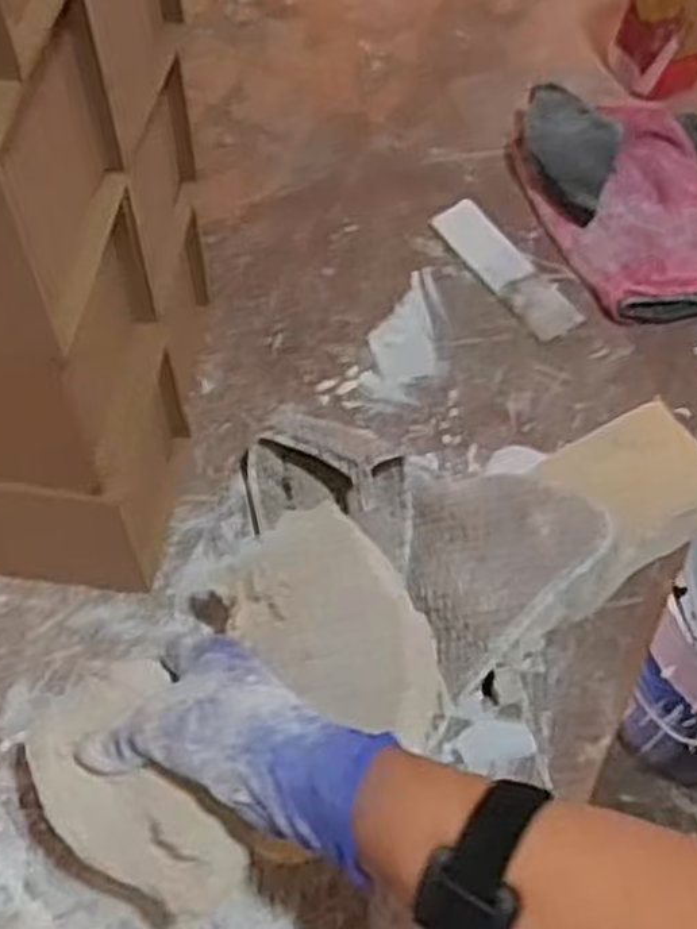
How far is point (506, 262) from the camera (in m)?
0.750
